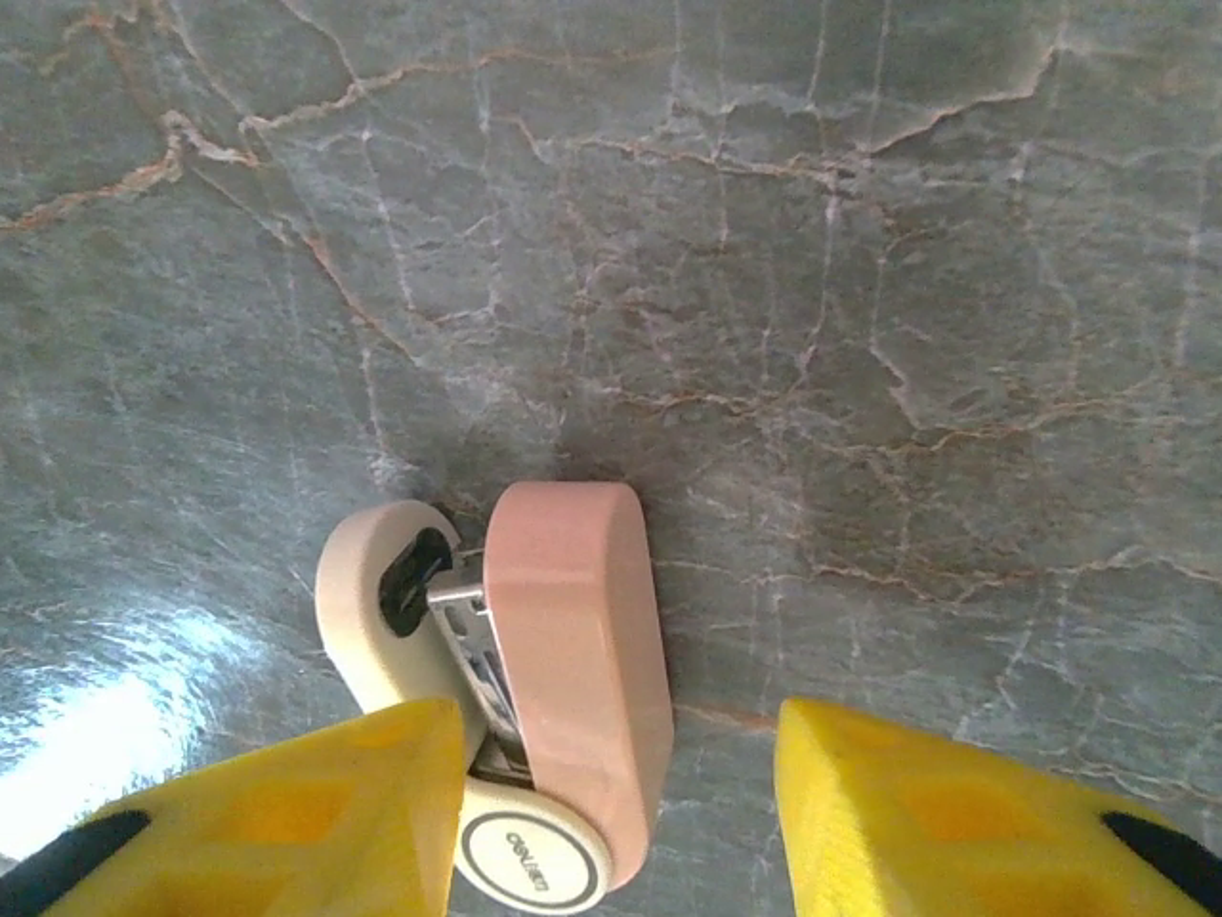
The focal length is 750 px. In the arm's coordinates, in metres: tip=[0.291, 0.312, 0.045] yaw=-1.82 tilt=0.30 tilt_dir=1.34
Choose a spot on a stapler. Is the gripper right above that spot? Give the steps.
Stapler: pixel (573, 669)
Going straight down, the gripper lands at: (627, 717)
Offset right in the picture ≈ -0.007 m
Offset up in the picture ≈ 0.007 m
Picture right, in the arm's axes = (cos(yaw), sin(yaw)) = (cos(-1.82), sin(-1.82)) = (-0.247, -0.969)
Picture up, in the arm's axes = (-sin(yaw), cos(yaw)) = (0.969, -0.247)
Move = offset right * picture right + offset up * picture up = -0.007 * (-0.247, -0.969) + 0.007 * (0.969, -0.247) = (0.009, 0.005) m
Target = tip + move = (0.291, 0.312) + (0.009, 0.005) = (0.300, 0.317) m
Distance to move = sqrt(0.009^2 + 0.005^2) = 0.010 m
Lined up (within 0.02 m)? 0.010 < 0.02, so yes
